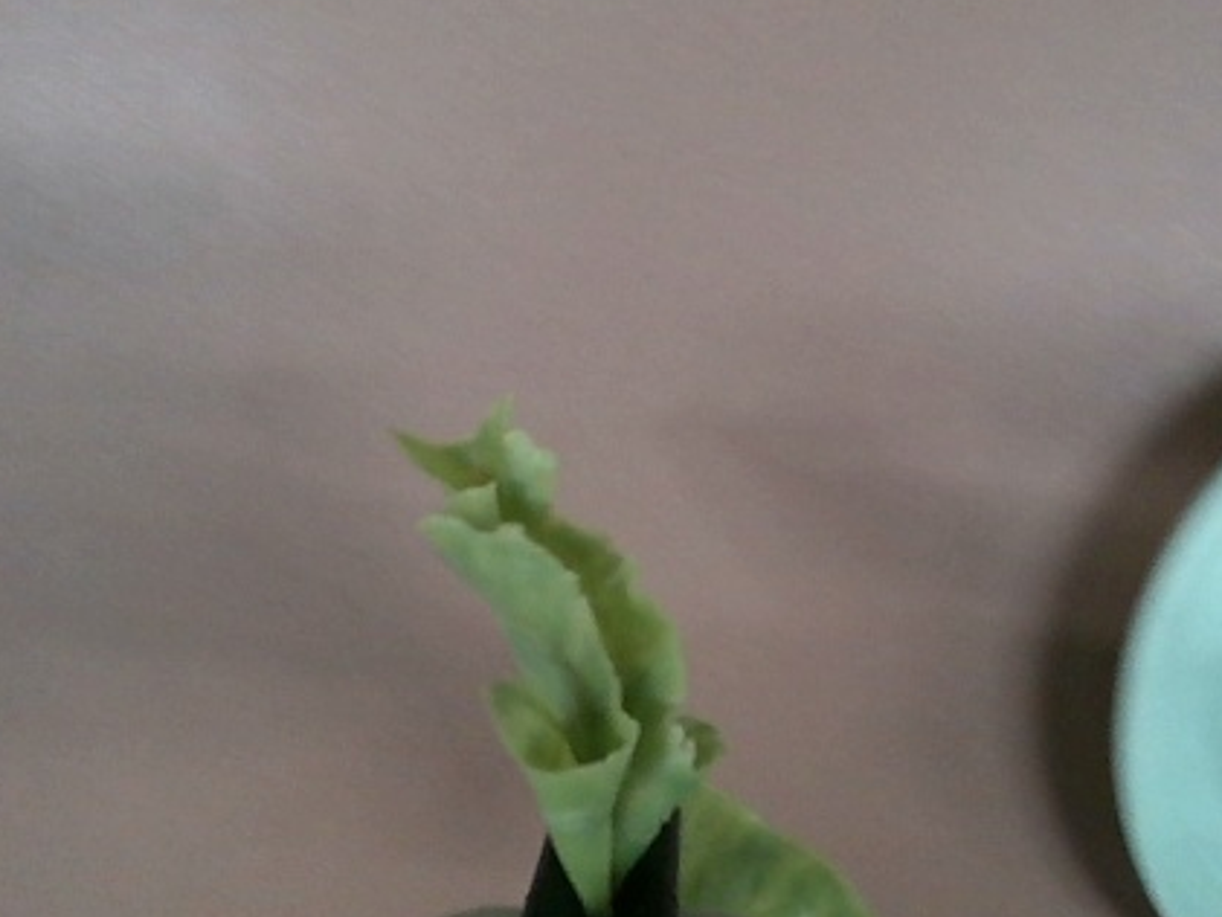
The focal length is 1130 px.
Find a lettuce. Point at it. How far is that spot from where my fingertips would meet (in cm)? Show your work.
Where the fingertips would meet: pixel (614, 901), depth: about 16.4 cm
Lettuce: pixel (602, 738), depth: about 14.2 cm
Forward = object depth - fingertip depth = 14.2 - 16.4 = -2.2 cm
Right of the fingertips: about 0.0 cm
Down from the fingertips: about -2.9 cm
Distance = sqrt(forward^2 + right^2 + down^2) = sqrt((-2.2)^2 + 0.0^2 + (-2.9)^2) = 3.6 cm
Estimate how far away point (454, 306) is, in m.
0.271
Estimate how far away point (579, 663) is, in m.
0.142
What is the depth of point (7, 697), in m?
0.293
